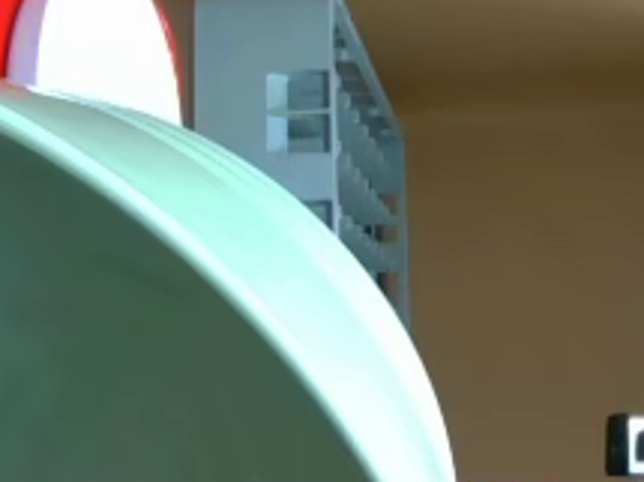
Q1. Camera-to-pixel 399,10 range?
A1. 89 centimetres

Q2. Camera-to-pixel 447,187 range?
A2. 107 centimetres

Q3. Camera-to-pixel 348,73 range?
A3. 86 centimetres

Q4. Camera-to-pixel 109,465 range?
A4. 12 centimetres

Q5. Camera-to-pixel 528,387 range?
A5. 102 centimetres

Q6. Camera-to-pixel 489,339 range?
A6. 103 centimetres

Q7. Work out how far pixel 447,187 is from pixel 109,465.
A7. 97 centimetres

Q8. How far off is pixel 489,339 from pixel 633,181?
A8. 23 centimetres

